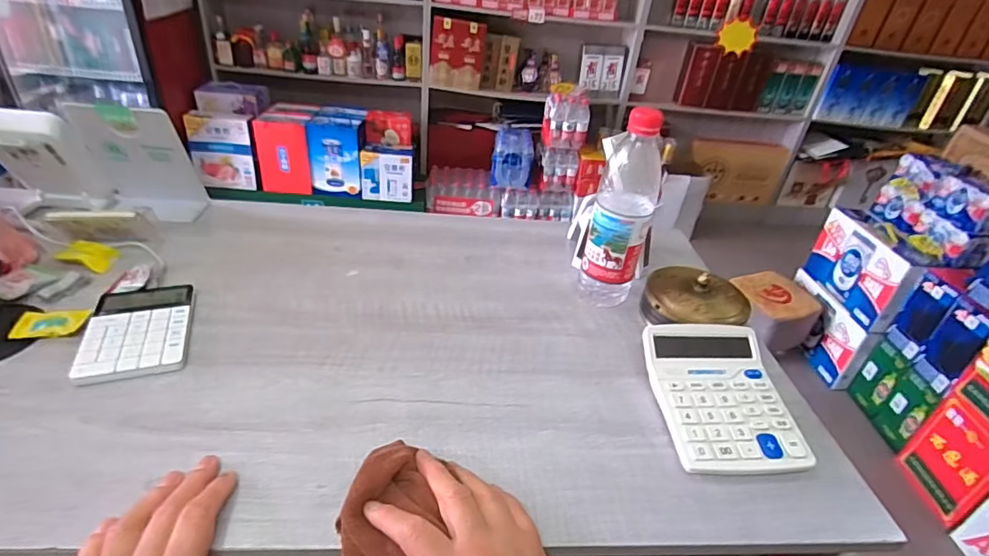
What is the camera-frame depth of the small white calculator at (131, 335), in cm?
49.1
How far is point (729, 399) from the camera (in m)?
0.449
